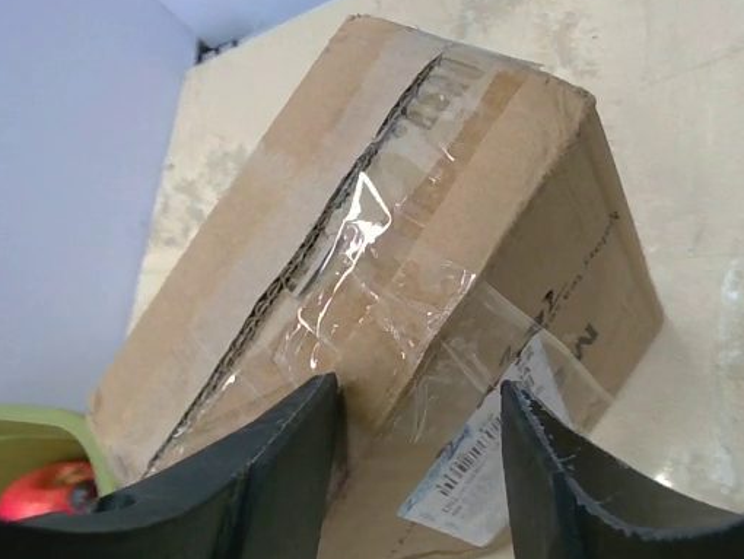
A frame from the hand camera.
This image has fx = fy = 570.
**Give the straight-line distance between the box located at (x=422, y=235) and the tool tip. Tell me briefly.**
Approximately 4.2 cm.

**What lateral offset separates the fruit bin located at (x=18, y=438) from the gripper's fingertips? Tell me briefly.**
29.8 cm left to line up with the fruit bin.

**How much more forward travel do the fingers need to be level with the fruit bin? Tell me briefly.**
Estimated 11.4 cm.

